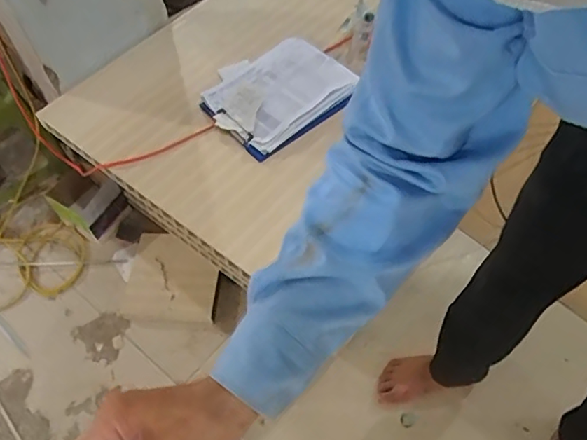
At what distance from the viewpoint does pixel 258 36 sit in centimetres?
134.1

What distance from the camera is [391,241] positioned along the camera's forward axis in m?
0.41

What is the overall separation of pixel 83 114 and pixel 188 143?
0.972 feet

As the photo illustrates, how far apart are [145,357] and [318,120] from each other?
0.69 meters

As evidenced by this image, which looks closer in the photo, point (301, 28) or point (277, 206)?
point (277, 206)

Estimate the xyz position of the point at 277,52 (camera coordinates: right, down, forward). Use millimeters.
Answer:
(-39, -396, 1237)

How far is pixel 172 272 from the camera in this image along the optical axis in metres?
1.31

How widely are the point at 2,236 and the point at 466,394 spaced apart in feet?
4.22

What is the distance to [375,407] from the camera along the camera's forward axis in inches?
44.85

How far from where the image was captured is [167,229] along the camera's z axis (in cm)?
139.4

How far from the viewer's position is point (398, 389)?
1152mm

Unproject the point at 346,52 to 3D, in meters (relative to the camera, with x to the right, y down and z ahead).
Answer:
(0.127, -0.403, 1.256)

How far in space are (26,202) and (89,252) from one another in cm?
26.2

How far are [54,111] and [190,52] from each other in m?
0.35

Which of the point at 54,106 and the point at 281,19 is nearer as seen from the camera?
the point at 54,106

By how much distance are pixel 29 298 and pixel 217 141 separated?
2.269 feet

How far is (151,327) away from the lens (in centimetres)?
128.5

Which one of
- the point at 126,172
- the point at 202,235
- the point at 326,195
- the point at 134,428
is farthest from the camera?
the point at 126,172

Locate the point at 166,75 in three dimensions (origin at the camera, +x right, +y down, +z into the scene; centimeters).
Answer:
(-31.3, -35.6, 128.4)

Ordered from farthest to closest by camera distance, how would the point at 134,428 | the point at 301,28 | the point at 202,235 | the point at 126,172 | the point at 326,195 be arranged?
the point at 301,28 → the point at 126,172 → the point at 202,235 → the point at 326,195 → the point at 134,428

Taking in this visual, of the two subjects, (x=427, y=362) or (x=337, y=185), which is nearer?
(x=337, y=185)

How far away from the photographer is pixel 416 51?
1.164 feet

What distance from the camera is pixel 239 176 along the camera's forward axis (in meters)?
1.07
